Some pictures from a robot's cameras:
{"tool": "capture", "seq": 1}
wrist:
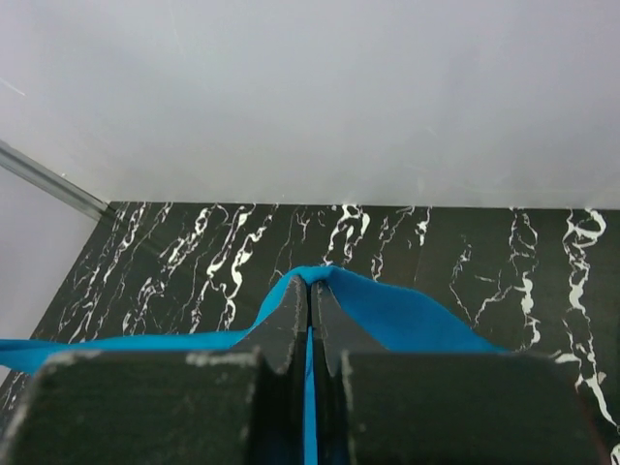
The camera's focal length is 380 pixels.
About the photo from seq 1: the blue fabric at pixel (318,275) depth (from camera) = 14.8 cm
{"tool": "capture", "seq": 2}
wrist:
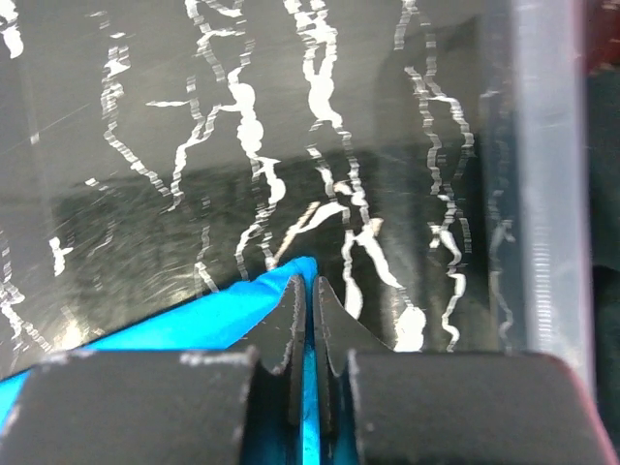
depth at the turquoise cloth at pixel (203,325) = 16.1 cm
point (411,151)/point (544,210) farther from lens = point (411,151)
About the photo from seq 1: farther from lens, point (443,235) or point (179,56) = point (443,235)
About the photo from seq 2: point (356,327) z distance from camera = 9.4 cm
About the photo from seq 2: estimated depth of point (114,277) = 16.8 cm
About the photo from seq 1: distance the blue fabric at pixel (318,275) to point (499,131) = 20.4 cm
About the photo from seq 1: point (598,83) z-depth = 21.8 cm
